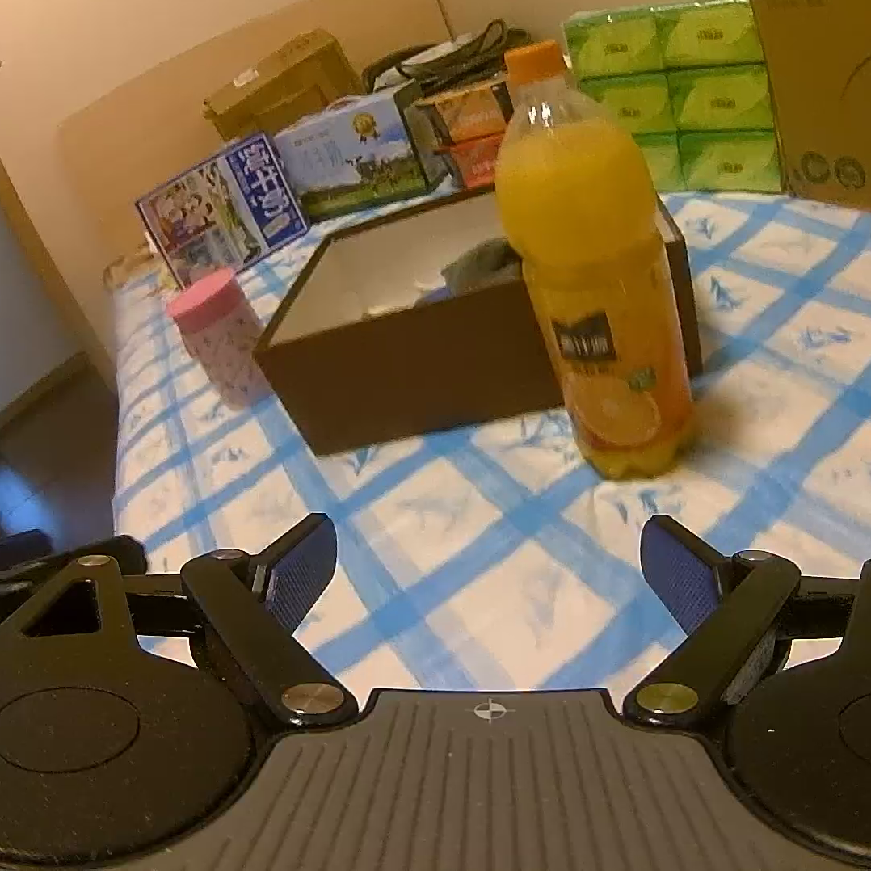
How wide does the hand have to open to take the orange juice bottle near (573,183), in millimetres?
My estimate is 80 millimetres.
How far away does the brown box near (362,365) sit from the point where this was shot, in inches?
It's about 17.9 inches away.
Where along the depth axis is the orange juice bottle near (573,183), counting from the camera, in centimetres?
The camera is 29.1 centimetres from the orange juice bottle near (573,183).
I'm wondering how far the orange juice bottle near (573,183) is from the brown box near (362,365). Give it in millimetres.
Best guess: 231 millimetres.
